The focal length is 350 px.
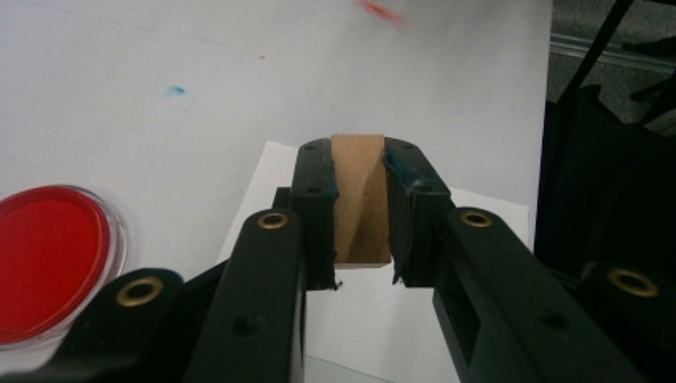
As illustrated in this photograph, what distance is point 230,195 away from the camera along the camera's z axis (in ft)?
0.630

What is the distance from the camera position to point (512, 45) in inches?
9.12

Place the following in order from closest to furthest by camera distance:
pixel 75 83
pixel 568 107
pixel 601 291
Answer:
pixel 601 291 → pixel 75 83 → pixel 568 107

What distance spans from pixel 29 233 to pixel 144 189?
5.5 centimetres

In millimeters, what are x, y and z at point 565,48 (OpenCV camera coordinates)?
(722, -455, 1091)

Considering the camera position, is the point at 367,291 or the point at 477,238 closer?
the point at 477,238

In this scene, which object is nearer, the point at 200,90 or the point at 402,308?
the point at 402,308

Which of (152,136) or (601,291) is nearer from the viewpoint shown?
(601,291)

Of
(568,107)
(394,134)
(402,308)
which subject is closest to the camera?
(402,308)

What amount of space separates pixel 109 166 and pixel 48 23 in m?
0.146

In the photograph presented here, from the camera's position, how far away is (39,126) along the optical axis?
216 mm

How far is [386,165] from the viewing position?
0.101m

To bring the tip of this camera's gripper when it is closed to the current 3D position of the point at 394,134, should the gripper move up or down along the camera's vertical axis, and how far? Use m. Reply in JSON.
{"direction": "up", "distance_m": 0.029}

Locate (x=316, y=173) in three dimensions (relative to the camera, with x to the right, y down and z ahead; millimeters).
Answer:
(-6, -5, 91)

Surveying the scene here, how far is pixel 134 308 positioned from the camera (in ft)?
0.185

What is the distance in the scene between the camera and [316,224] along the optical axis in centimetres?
8.2

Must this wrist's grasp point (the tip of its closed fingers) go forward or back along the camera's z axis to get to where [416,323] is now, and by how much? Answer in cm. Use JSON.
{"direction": "forward", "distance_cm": 5.4}

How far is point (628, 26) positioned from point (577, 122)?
1.205m

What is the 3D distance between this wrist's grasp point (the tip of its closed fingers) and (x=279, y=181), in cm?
9.4

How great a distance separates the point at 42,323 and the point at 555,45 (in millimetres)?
1361

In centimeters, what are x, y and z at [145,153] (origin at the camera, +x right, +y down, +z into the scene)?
(-11.4, -2.3, 20.5)

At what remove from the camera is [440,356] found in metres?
0.156

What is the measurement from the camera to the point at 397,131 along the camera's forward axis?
0.206 meters

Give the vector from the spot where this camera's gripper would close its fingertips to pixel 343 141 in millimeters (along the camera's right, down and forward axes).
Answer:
(-3, -11, -3)

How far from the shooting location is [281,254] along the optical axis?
0.067 metres

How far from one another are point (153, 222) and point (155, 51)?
0.422ft

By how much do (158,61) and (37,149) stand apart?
91mm
